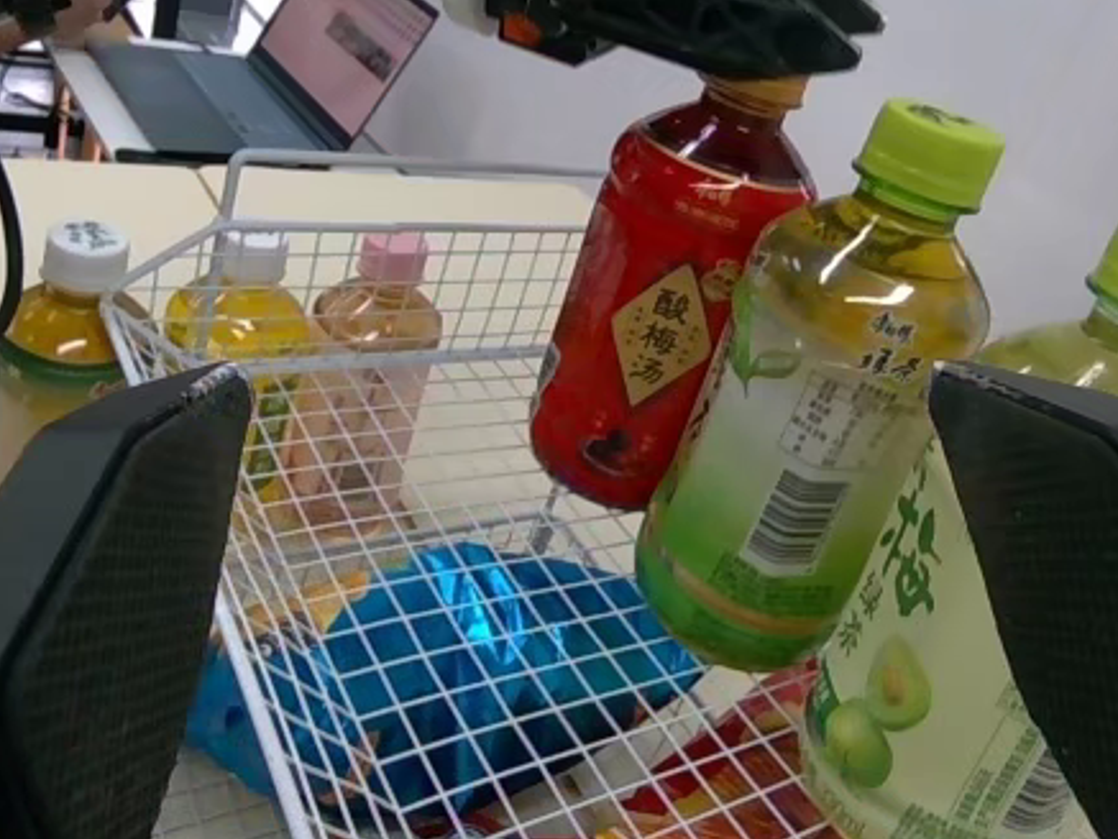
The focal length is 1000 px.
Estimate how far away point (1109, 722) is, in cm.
7.5
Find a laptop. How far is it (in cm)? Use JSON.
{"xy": [341, 39], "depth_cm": 113.1}
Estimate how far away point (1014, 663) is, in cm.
8.8
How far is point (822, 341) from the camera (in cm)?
22.9
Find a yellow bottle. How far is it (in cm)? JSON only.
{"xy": [57, 359], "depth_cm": 34.3}
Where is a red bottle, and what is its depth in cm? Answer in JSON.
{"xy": [704, 170], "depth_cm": 26.9}
